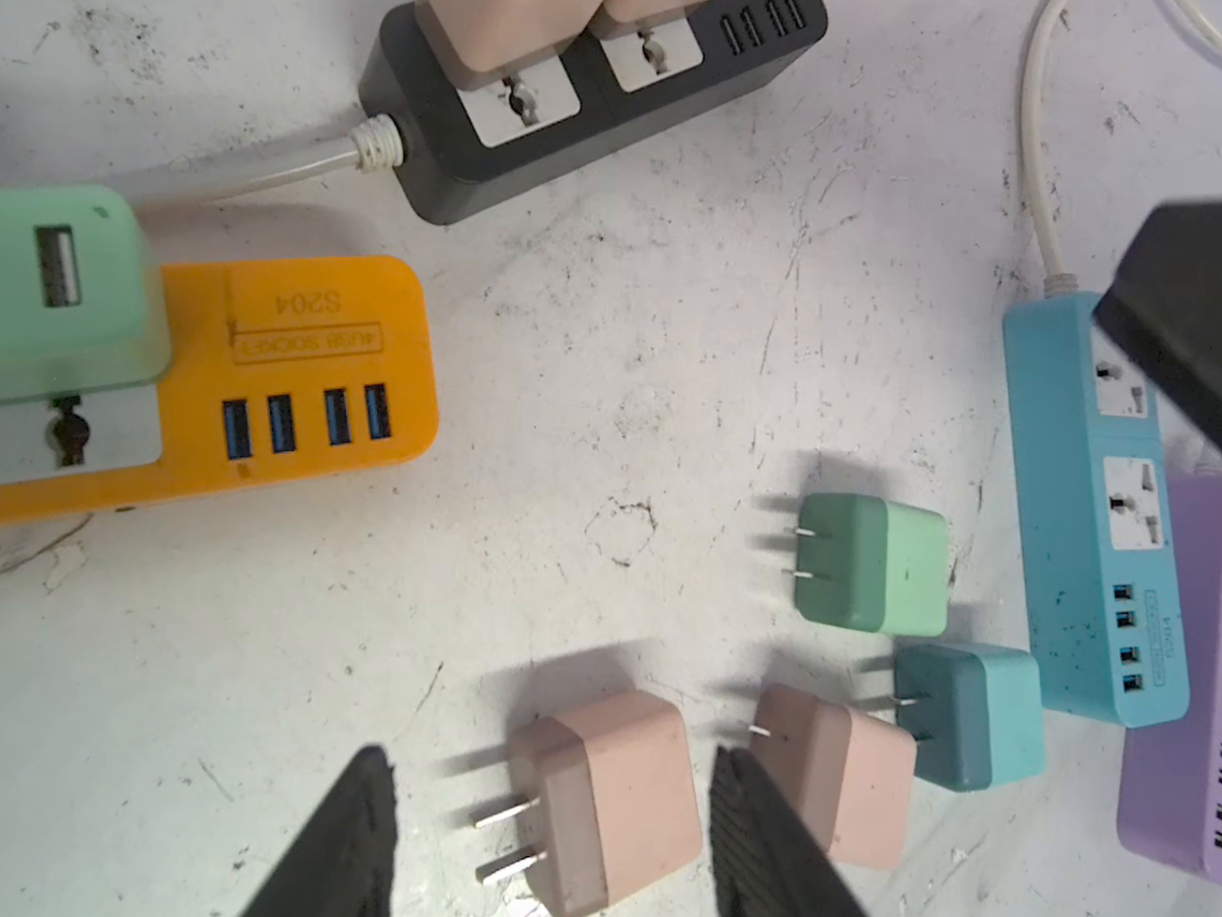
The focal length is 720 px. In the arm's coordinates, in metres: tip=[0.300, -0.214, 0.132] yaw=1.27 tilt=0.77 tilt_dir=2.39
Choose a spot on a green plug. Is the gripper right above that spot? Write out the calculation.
Green plug: pixel (871, 547)
Going straight down, the gripper lands at: (394, 665)
Error right in the picture ≈ 0.147 m
Error up in the picture ≈ 0.029 m
Picture right, in the arm's axes = (cos(yaw), sin(yaw)) = (cos(1.27), sin(1.27)) = (0.296, 0.955)
Picture up, in the arm's axes = (-sin(yaw), cos(yaw)) = (-0.955, 0.296)
Move = error right * picture right + error up * picture up = 0.147 * (0.296, 0.955) + 0.029 * (-0.955, 0.296) = (0.016, 0.149) m
Goal = tip + move = (0.300, -0.214) + (0.016, 0.149) = (0.316, -0.065) m
Length of the move = sqrt(0.016^2 + 0.149^2) = 0.150 m
Lined up (within 0.02 m)? 0.150 >= 0.02, so no
